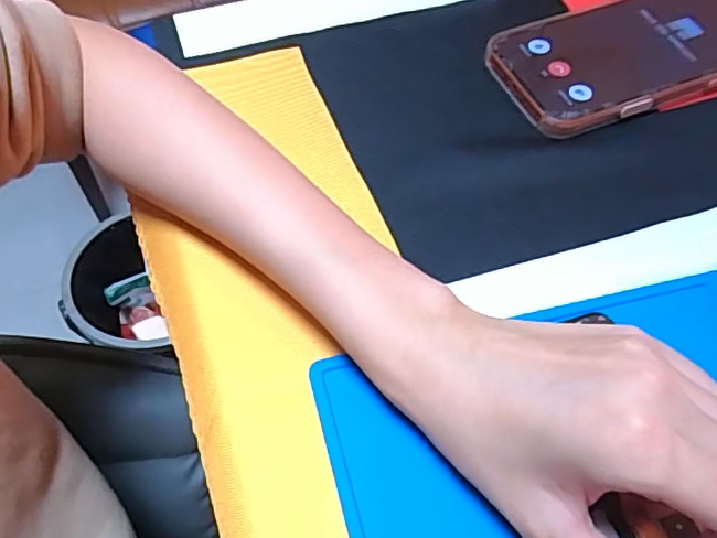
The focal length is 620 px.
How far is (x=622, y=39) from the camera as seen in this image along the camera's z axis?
0.38m

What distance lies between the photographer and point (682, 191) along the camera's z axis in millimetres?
323

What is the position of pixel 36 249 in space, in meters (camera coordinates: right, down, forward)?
(-0.687, -0.041, 1.299)

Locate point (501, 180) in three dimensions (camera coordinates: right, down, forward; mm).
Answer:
(73, -45, 327)

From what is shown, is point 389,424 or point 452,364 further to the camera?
point 389,424

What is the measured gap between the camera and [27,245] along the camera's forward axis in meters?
1.29

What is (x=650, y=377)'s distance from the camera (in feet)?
0.61

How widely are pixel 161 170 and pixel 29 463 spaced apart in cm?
16.4

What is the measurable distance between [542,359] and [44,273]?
1329 mm

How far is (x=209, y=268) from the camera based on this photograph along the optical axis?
0.966 feet

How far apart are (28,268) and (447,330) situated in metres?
1.30

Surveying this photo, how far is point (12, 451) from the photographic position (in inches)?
11.41

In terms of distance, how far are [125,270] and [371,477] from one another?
76.9cm

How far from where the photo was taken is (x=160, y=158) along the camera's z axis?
0.27 meters

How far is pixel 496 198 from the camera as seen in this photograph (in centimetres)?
32.0

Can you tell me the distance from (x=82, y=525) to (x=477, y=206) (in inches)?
10.86

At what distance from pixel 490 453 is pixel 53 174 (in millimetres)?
1272

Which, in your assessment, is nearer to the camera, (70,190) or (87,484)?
(87,484)

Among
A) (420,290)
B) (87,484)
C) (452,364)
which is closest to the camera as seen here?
(452,364)

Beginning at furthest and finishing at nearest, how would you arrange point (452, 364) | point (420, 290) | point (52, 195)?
point (52, 195) → point (420, 290) → point (452, 364)

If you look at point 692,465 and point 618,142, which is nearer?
point 692,465

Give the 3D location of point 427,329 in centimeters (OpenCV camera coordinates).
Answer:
(2.6, 2.3, 23.1)

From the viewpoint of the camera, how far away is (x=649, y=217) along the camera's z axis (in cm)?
31.4
